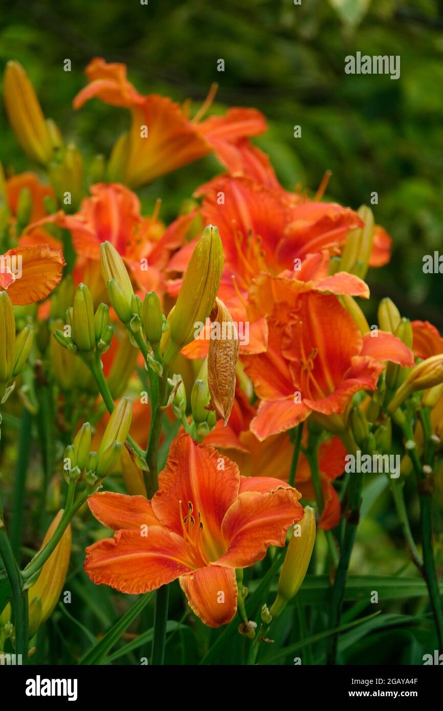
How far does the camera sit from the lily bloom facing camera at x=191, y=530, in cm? That's 69.3 centimeters.
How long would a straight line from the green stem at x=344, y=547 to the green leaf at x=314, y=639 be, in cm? Around 7.9 centimeters.
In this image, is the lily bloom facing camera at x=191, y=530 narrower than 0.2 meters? yes
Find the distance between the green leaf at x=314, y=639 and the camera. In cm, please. 67.4 centimeters or so.
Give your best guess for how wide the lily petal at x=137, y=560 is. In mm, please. Around 33 millimeters across.
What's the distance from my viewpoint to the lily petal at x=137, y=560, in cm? The depth is 65.1 centimeters.
